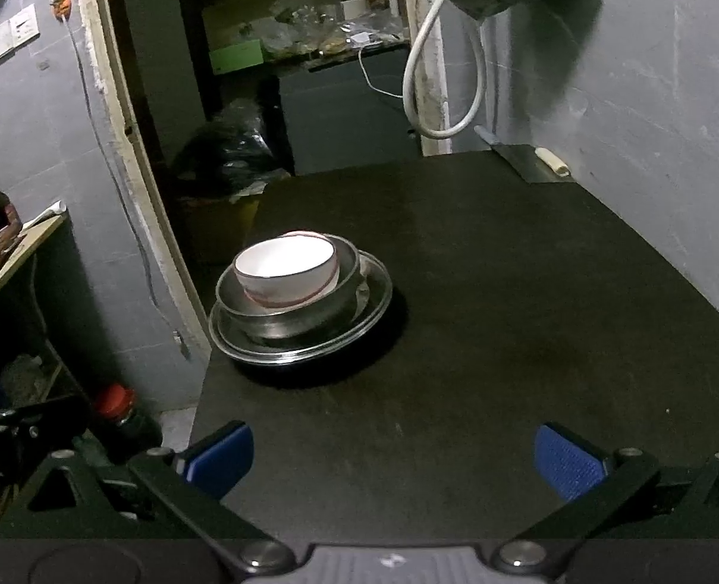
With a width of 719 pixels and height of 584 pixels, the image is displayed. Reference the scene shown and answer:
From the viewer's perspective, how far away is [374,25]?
4.335 feet

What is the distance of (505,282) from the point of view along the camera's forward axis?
0.410 meters

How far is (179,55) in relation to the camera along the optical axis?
1724 mm

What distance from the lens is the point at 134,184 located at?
96.1 centimetres

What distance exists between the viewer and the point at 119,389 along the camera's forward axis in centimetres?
117.8

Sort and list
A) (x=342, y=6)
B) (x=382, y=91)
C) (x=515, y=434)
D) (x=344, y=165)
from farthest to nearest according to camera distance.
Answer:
1. (x=342, y=6)
2. (x=344, y=165)
3. (x=382, y=91)
4. (x=515, y=434)

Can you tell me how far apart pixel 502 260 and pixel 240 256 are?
0.261 meters

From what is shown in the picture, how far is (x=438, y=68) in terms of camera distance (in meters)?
0.880

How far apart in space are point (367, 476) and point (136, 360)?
3.931 ft

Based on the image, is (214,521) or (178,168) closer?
(214,521)

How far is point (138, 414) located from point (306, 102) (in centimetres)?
106.8

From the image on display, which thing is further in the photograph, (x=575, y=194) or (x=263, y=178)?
(x=263, y=178)

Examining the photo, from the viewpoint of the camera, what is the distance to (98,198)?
95.3 centimetres

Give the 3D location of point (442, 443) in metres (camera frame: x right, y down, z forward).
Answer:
(0.054, 0.100, 0.277)

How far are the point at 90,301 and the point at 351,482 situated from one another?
1142mm

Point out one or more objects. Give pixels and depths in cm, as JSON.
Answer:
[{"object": "metal plate", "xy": [373, 307], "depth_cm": 36.3}, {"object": "metal bowl", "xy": [349, 272], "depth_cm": 36.2}, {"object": "white bowl", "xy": [285, 269], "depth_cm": 34.7}, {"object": "cleaver", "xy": [531, 162], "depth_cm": 65.0}, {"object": "dark table", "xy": [507, 322], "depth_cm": 36.2}, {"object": "white hose", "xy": [410, 82], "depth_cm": 77.3}]

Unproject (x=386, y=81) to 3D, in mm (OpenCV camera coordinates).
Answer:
(71, -644, 1234)

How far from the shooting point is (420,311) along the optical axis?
0.395m
